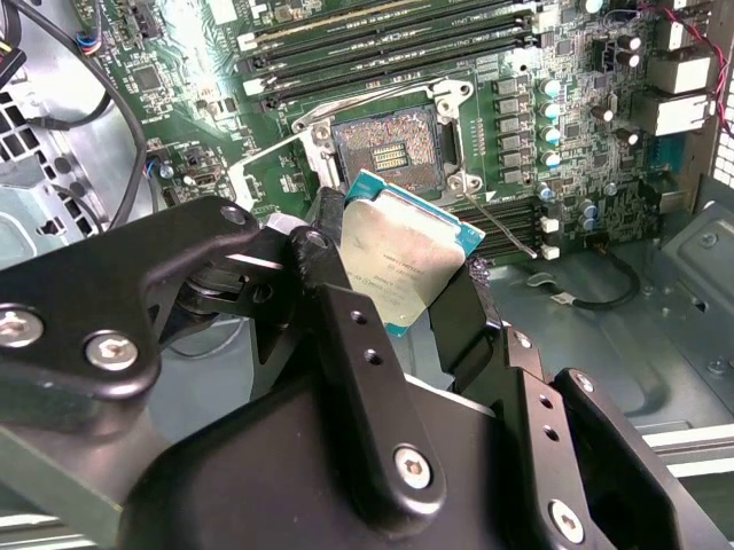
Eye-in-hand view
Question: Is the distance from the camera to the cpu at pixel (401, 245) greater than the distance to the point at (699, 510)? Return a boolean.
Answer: True

